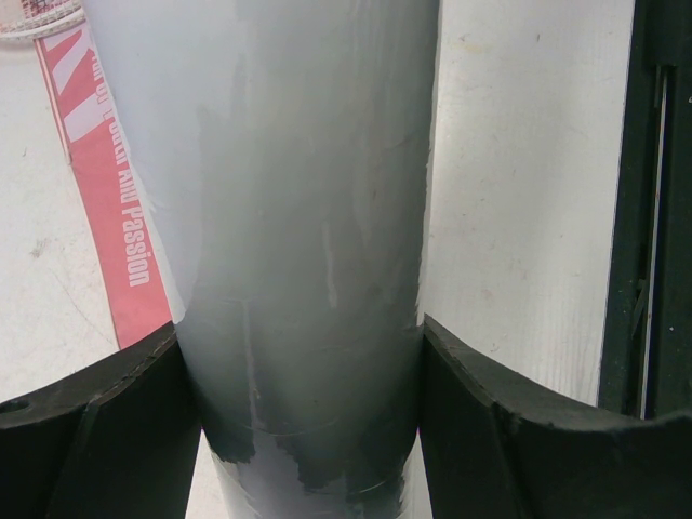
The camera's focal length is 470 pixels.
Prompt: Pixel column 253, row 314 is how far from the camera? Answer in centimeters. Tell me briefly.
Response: The depth of pixel column 253, row 314 is 8.8 centimeters.

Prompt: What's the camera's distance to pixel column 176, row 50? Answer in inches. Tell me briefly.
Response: Pixel column 176, row 50 has a depth from the camera of 2.6 inches.

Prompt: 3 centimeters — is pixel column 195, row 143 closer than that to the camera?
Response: no

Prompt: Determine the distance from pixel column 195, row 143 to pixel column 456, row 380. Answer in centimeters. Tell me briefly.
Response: Going straight from pixel column 195, row 143 to pixel column 456, row 380 covers 6.5 centimeters.

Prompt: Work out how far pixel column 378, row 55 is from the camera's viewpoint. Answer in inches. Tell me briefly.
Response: Along the camera's viewing axis, pixel column 378, row 55 is 2.8 inches out.

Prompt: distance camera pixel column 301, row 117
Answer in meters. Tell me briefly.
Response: Relative to the camera, pixel column 301, row 117 sits at a depth of 0.071 meters.

